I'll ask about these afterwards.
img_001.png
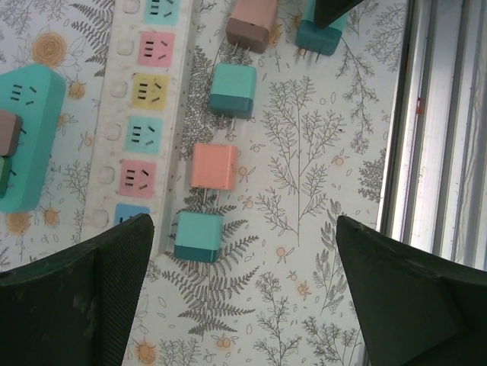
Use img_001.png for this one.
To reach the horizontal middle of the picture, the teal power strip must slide right.
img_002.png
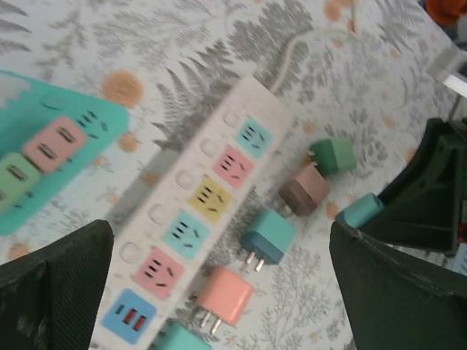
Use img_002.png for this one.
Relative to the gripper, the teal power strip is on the left.
